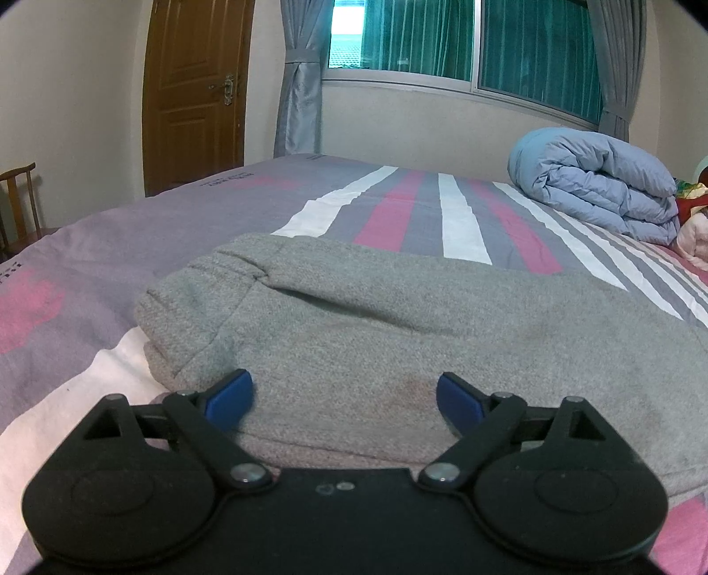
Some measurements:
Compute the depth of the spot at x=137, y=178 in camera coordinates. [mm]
Its depth is about 1721 mm.
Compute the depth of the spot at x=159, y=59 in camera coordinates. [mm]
Its depth is about 1343 mm.
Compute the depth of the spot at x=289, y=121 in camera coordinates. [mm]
Its depth is about 1361 mm.
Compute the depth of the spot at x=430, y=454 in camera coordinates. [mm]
Its depth is about 113 mm.
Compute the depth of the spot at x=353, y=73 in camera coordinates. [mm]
Its depth is about 1368 mm.
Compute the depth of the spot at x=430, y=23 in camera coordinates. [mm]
Its depth is about 1188 mm.
